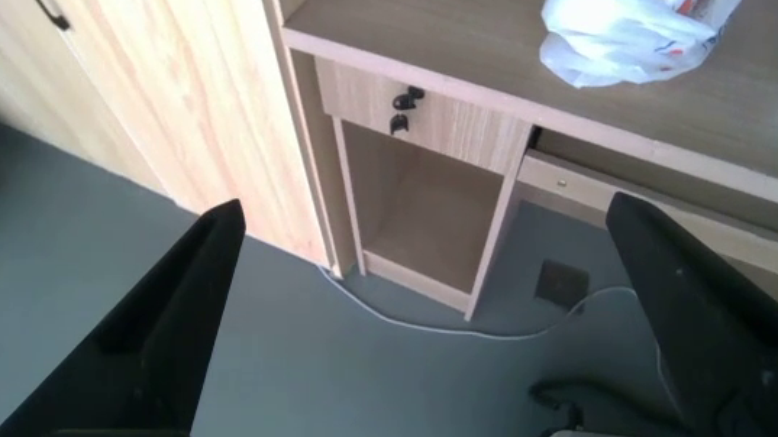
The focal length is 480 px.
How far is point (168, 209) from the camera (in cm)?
129.8
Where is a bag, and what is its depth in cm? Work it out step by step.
Position in the image: (619, 38)
Opposite edges: (546, 26), (723, 26)
Size in the image = 723 - 546 = 177 px
Actual size ≈ 16.8 cm
Depth = focal length × actual size / size in the image = 480 × 16.8 / 177 = 45.6 cm
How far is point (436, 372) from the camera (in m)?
1.084
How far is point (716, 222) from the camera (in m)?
0.552
